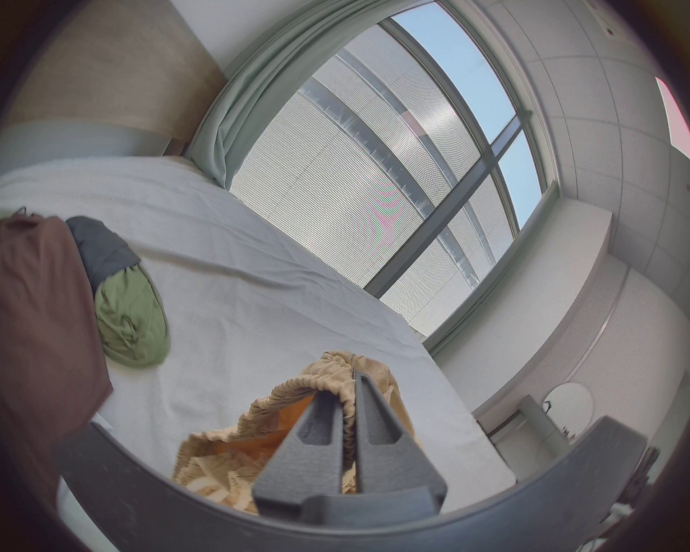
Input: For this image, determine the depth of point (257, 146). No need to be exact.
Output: 85 cm.
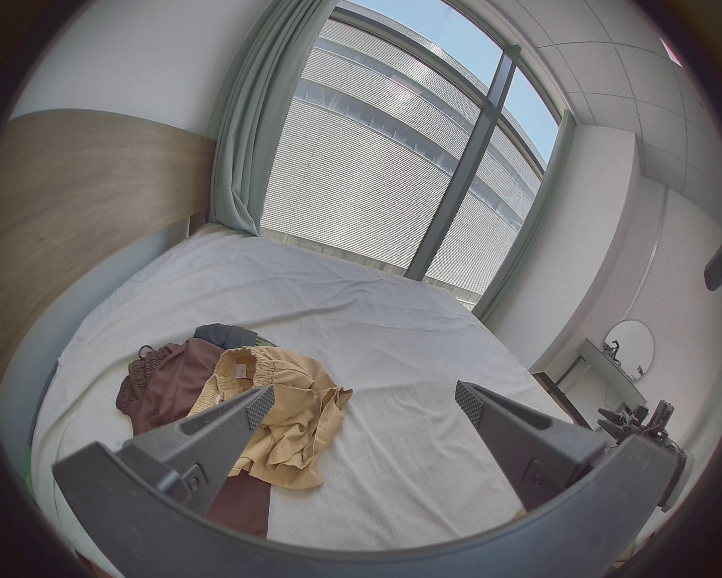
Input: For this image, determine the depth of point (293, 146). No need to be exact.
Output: 96 cm.
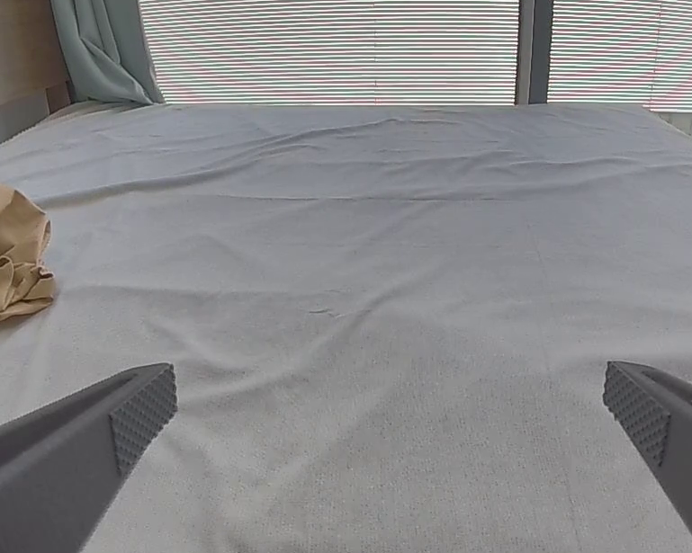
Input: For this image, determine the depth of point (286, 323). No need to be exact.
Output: 55 cm.
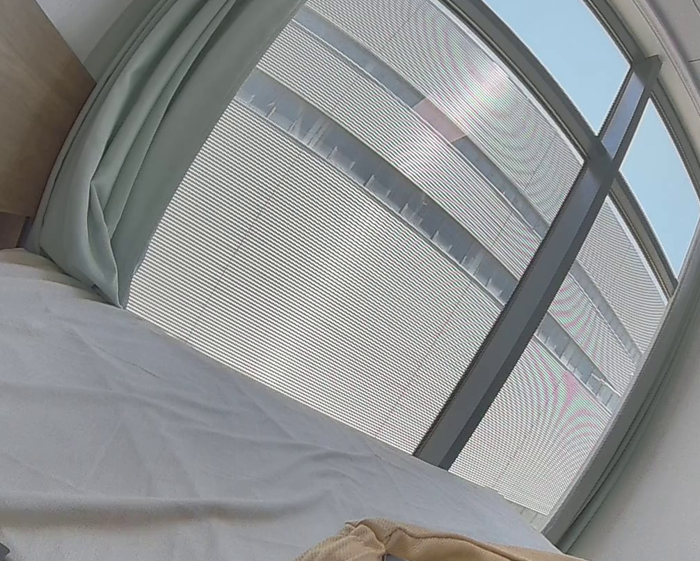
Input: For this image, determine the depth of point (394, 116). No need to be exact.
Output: 124 cm.
